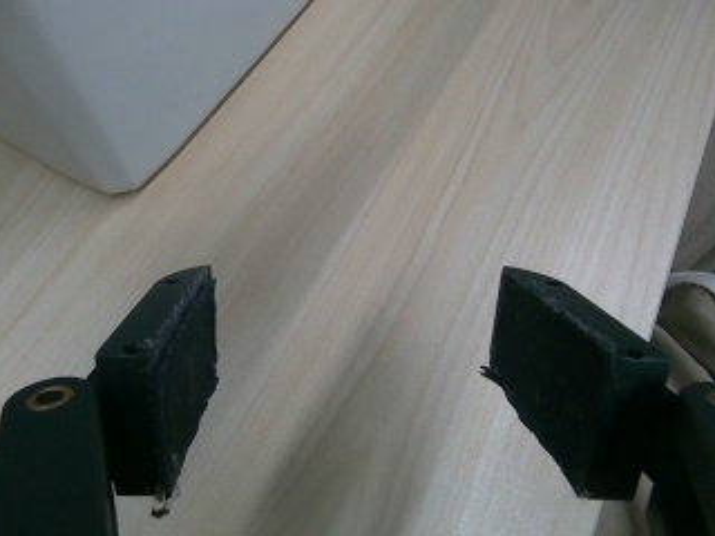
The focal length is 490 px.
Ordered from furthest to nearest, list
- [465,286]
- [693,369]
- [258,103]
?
[693,369] → [258,103] → [465,286]

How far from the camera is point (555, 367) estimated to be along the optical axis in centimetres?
8.6

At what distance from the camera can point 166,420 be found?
0.224ft

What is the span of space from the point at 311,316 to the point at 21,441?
0.115m

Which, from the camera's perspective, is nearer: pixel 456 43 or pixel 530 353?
pixel 530 353

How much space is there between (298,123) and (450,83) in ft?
0.225

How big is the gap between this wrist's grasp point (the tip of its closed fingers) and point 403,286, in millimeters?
62

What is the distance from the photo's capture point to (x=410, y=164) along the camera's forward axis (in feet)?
0.635

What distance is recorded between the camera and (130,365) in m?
0.064

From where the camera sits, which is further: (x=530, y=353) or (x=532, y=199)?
(x=532, y=199)

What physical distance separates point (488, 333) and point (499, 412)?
1.02 inches

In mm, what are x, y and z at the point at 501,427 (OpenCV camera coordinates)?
(45, 51, 159)

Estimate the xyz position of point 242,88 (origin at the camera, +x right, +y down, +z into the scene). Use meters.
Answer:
(-0.049, -0.076, 0.200)

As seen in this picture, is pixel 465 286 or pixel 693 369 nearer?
pixel 465 286

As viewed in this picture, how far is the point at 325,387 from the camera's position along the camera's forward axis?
157 millimetres

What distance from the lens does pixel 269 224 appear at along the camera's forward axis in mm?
177

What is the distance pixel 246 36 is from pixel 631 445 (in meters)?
0.176

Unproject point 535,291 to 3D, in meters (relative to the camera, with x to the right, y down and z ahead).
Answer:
(0.033, 0.004, 0.093)

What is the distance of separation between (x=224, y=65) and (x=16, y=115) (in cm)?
7.3

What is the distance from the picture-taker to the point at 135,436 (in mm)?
66

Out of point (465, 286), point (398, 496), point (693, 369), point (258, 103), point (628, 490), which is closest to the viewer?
point (628, 490)

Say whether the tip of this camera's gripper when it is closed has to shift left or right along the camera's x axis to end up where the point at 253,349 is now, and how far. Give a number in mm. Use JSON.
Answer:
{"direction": "left", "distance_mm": 34}

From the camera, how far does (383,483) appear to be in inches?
5.84

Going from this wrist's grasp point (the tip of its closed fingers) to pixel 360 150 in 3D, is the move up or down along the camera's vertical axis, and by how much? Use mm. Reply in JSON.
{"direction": "up", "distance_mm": 54}

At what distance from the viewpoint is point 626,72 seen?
0.223m

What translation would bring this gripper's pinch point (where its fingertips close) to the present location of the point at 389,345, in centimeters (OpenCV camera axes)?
(1.2, 1.8, 5.1)
